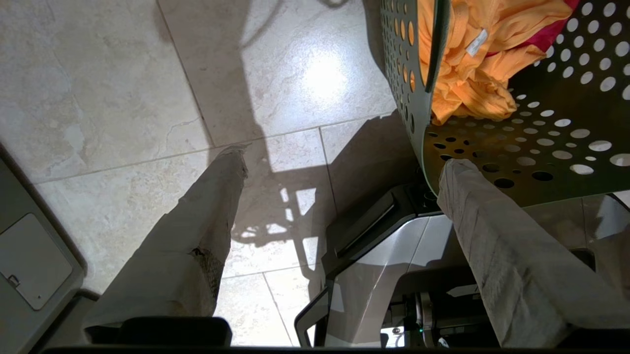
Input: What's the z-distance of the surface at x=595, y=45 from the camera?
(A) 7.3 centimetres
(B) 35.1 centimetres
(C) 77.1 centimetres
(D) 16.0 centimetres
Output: B
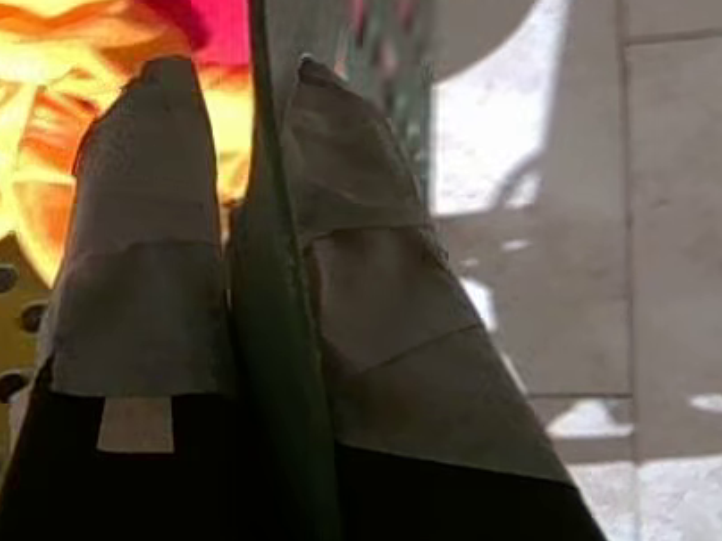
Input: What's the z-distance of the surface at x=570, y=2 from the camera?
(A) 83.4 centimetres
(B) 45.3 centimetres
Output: B
